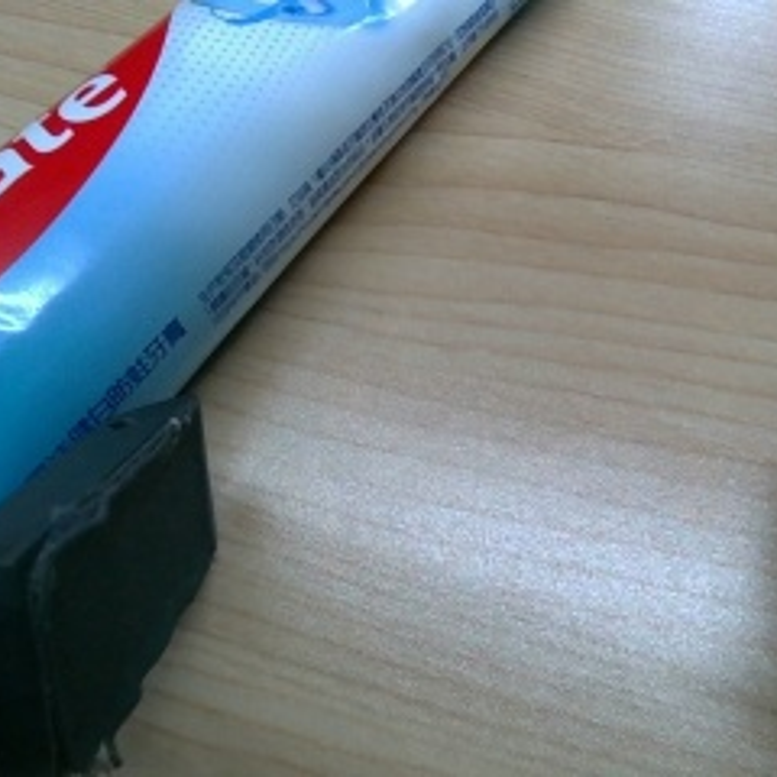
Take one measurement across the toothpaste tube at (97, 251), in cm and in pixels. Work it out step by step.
Real size ≈ 3.8 cm
Opposite edges: (6, 146), (197, 366)
Size in the image = √((197 − 6)² + (366 − 146)²) = 291 px
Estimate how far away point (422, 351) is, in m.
0.116
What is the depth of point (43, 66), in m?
0.148
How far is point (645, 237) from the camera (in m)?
0.127
